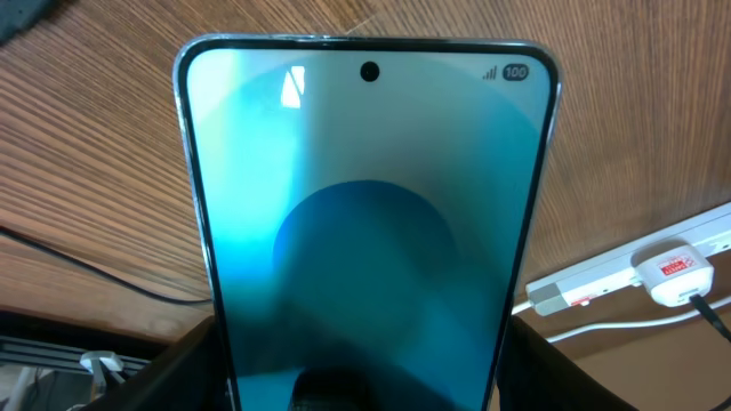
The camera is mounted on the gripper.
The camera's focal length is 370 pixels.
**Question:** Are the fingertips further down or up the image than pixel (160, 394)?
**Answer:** up

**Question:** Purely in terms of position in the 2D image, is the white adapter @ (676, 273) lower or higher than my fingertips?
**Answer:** higher

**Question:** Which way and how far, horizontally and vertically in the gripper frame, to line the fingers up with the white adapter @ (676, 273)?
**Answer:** right 266 mm, down 117 mm

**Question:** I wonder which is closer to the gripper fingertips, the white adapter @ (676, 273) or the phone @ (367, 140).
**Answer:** the phone

